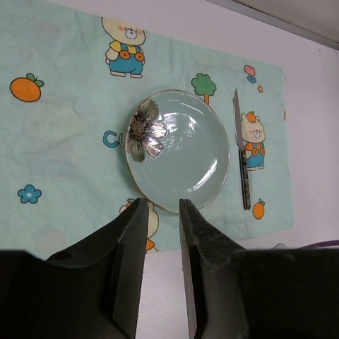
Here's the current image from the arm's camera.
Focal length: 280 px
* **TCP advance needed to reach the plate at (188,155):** 238mm
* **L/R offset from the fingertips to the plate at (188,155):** right by 34mm
